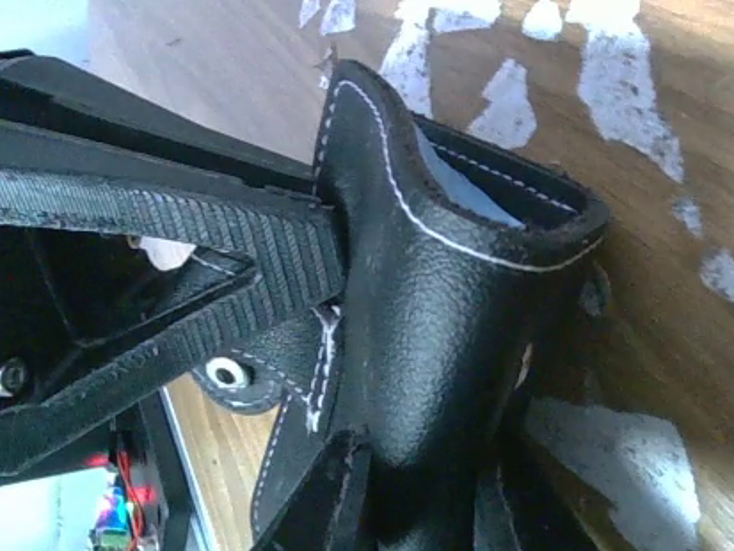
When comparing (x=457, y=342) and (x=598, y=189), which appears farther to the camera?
(x=598, y=189)

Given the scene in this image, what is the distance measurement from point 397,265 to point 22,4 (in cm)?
55.2

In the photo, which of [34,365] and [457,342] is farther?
[34,365]

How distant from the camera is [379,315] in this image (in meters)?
0.077

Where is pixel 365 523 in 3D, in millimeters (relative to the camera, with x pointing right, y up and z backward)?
(0, -24, -71)

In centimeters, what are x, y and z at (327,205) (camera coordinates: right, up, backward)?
(-0.6, 1.2, -11.8)

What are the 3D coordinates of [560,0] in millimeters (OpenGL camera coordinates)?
(27, 38, -92)

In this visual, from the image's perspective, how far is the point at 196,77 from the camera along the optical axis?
256 millimetres

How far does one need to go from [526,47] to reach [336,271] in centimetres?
4.6

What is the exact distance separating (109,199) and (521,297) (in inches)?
2.78

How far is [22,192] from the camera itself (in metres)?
0.107

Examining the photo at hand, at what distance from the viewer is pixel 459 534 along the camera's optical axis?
2.59 inches

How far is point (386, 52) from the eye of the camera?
134 mm

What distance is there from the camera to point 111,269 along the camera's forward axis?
0.148 metres

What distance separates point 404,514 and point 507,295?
2.4 cm

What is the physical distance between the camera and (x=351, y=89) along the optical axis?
104mm

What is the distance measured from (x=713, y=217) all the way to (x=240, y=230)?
6.9 centimetres

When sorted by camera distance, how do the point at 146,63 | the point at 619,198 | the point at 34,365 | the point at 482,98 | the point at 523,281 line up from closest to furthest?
the point at 523,281 → the point at 619,198 → the point at 482,98 → the point at 34,365 → the point at 146,63

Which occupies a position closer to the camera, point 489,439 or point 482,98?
point 489,439

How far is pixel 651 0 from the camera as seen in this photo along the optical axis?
0.259 ft

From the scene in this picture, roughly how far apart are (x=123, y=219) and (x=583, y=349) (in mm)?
72

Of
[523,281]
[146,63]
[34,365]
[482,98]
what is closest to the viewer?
[523,281]

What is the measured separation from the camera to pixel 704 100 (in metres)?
0.074
